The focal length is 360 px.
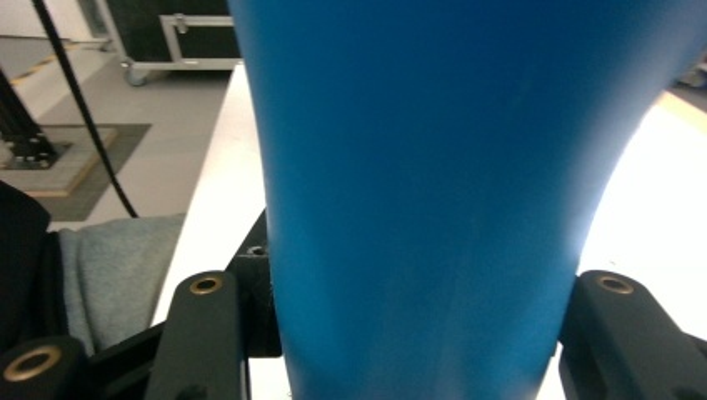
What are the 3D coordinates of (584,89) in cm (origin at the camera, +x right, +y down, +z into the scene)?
(2.5, -1.2, 4.0)

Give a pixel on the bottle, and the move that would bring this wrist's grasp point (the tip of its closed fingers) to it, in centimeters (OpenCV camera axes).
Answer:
(426, 184), offset (0.0, -0.8, -6.7)

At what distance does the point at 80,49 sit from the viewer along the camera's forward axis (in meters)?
2.282

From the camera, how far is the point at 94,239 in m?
0.338

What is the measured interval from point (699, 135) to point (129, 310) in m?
0.575

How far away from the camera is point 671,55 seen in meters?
0.041

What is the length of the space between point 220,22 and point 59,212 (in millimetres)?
1057

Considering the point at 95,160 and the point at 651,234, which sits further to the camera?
the point at 95,160

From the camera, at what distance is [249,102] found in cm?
40.1

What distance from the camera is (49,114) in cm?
164.6

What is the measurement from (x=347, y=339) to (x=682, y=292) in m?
0.267

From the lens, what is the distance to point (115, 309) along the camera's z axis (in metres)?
0.309

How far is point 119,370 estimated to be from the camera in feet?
0.219

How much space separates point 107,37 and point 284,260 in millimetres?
3056

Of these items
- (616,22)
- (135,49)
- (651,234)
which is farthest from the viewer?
(135,49)

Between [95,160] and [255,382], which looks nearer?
[255,382]

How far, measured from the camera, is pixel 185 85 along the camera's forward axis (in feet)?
6.240

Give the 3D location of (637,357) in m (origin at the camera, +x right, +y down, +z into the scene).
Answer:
(0.044, 0.024, 0.055)
